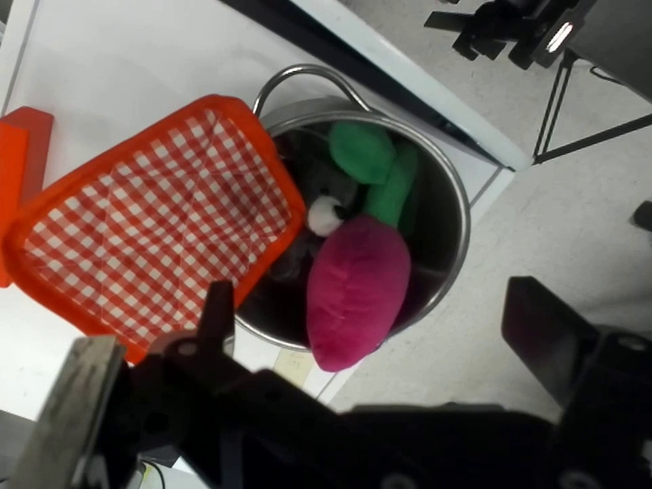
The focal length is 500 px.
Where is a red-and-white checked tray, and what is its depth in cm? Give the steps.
Pixel: (167, 217)
Opposite edges: (41, 302), (282, 165)
Apparent size = sqrt((282 - 41)^2 + (302 - 165)^2) = 277 px
Physical size ≈ 10.7 cm
Distance from the camera = focal length * physical size / apparent size = 500 * 10.7 / 277 = 19.3 cm
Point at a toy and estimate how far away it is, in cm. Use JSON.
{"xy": [357, 292], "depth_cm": 21.5}
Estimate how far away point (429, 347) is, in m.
1.376
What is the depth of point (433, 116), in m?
0.251
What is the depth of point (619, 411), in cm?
8.5
